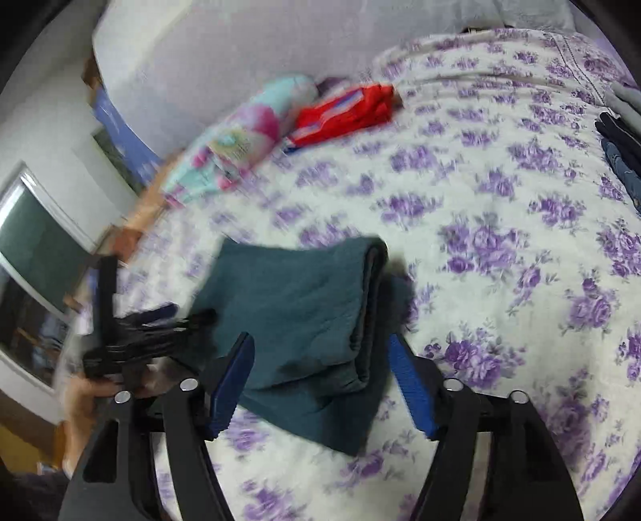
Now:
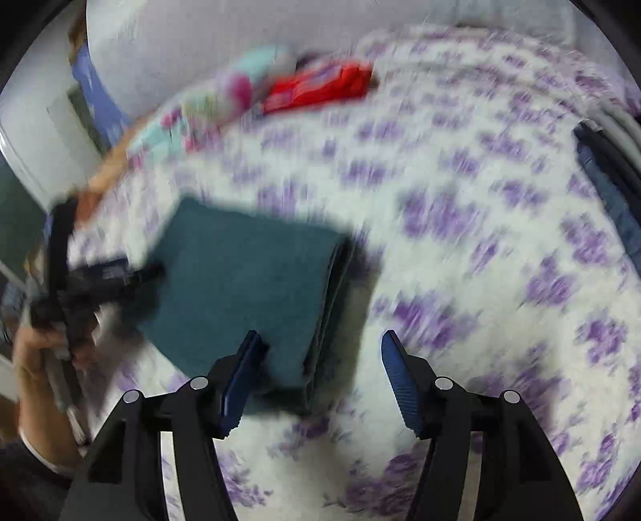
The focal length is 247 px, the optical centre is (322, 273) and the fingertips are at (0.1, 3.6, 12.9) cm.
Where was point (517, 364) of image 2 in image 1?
[561, 392]
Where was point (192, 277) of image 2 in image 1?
[241, 316]
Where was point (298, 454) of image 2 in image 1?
[353, 491]
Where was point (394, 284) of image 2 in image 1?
[443, 325]
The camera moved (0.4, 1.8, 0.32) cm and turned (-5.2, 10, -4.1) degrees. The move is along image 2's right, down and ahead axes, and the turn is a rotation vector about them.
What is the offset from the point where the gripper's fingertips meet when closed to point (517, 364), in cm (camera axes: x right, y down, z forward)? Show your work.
In image 1: (561, 392)
Lens distortion: too large to triangulate
Depth: about 11.0 cm
Right of the camera: about 12.2 cm
Down from the camera: about 5.7 cm
From the fingertips = (right, down, depth) - fingertips = (12.2, 5.7, 11.0) - (0.1, 3.6, 12.9) = (12.1, 2.1, -1.9) cm
Between the fingers? no
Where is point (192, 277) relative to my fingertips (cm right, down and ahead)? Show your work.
In image 1: (241, 316)
Lens distortion: too large to triangulate
Depth: about 20.5 cm
Right of the camera: about -12.0 cm
Down from the camera: about 0.4 cm
From the fingertips = (right, down, depth) - fingertips = (-12.0, 0.4, 20.5) - (0.1, 3.6, 12.9) = (-12.1, -3.2, 7.6) cm
Between the fingers? no
